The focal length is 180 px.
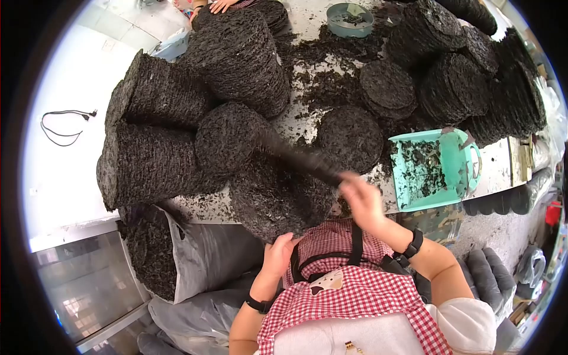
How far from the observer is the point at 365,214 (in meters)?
0.303

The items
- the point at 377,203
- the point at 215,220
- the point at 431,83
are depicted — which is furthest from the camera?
the point at 215,220

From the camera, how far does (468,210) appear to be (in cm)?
100.4

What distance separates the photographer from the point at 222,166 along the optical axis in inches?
16.72

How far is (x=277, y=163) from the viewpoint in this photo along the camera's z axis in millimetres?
416

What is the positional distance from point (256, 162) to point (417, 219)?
74.3 centimetres

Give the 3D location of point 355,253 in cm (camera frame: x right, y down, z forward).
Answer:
(12.7, 16.5, 38.9)

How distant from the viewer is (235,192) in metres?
0.342

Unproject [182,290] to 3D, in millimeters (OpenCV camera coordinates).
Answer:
(-516, 469, 560)

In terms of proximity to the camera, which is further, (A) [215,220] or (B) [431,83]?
(A) [215,220]

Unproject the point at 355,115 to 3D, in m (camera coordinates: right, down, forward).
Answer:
(0.172, -0.209, 0.522)

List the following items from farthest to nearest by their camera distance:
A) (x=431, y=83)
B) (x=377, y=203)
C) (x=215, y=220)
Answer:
(x=215, y=220) → (x=431, y=83) → (x=377, y=203)

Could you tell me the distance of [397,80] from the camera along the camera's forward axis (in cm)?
48.0

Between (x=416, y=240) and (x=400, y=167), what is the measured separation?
1.065 ft

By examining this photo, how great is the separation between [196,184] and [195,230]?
38.9 cm

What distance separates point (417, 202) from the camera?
545 millimetres

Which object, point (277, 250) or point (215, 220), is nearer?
point (277, 250)

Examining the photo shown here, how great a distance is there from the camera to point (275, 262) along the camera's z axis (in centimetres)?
32.0

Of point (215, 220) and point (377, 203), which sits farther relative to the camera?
point (215, 220)

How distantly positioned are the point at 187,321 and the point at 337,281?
0.754 m

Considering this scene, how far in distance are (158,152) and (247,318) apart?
0.421 meters

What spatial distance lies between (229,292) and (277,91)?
84.6cm

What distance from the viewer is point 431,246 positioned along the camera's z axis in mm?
279
